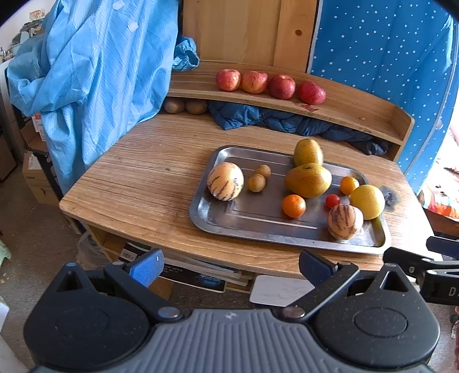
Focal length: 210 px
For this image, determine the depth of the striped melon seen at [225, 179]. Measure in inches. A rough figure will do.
It's about 11 inches away.
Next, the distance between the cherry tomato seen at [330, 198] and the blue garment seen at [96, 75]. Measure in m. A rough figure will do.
Around 0.48 meters, point to point.
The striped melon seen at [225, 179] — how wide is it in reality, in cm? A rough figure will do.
That'd be about 5 centimeters.
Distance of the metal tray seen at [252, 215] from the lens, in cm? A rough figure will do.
It's about 30 centimeters away.
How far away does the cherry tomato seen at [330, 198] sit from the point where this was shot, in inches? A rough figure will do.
12 inches.
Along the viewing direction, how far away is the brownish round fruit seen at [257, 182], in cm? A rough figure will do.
Estimated at 32 centimeters.
